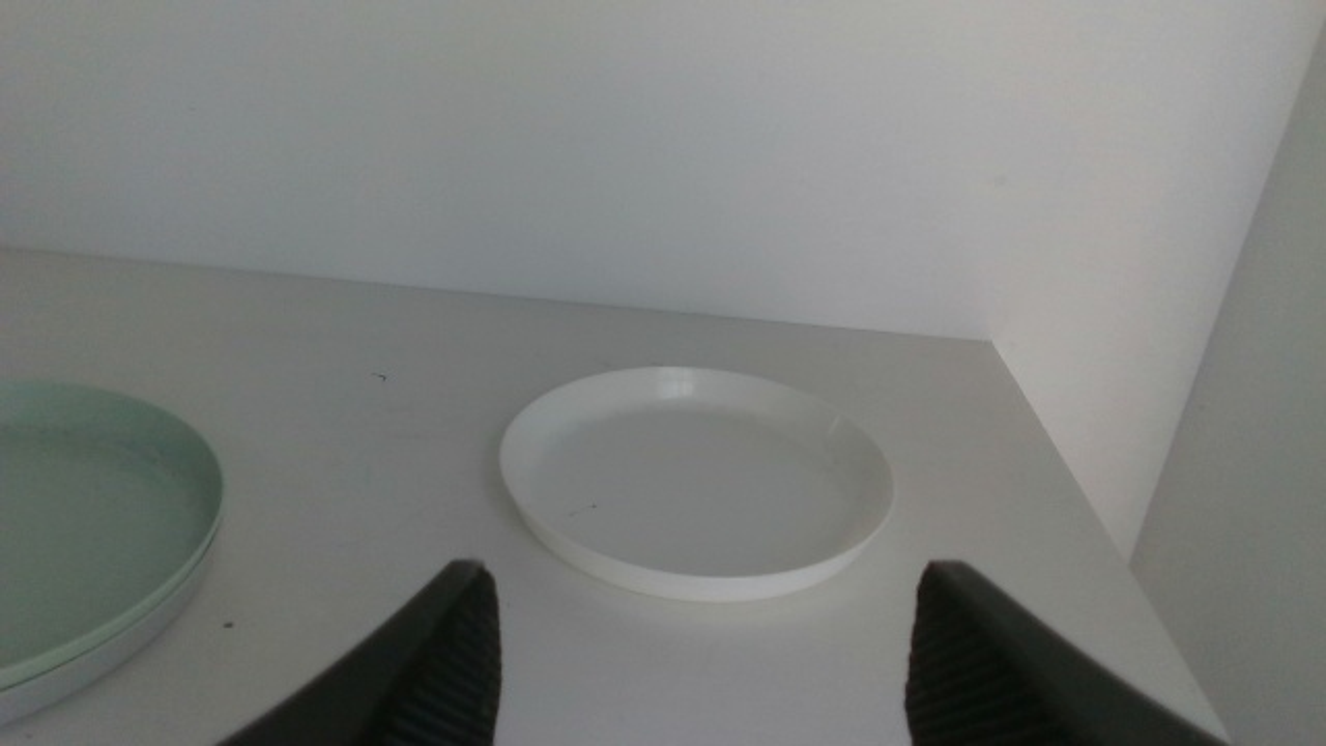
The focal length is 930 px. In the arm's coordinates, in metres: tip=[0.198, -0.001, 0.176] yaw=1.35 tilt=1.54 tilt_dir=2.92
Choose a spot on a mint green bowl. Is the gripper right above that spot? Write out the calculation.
Mint green bowl: at (108, 467)
Spot straight below the gripper: below the image
Offset right in the image ≈ -0.255 m
Offset up in the image ≈ 0.282 m
Image right, in the arm's axes = (cos(yaw), sin(yaw)) = (cos(1.35), sin(1.35)) = (0.219, 0.976)
Image up, in the arm's axes = (-sin(yaw), cos(yaw)) = (-0.976, 0.219)
Move = offset right × image right + offset up × image up = -0.255 × (0.219, 0.976) + 0.282 × (-0.976, 0.219) = (-0.331, -0.187) m
Goal = tip + move = (0.198, -0.001) + (-0.331, -0.187) = (-0.133, -0.188) m
Distance to move = √((-0.331)² + (-0.187)²) = 0.380 m
Lined up (within 0.02 m)? 0.380 ≥ 0.02, so no
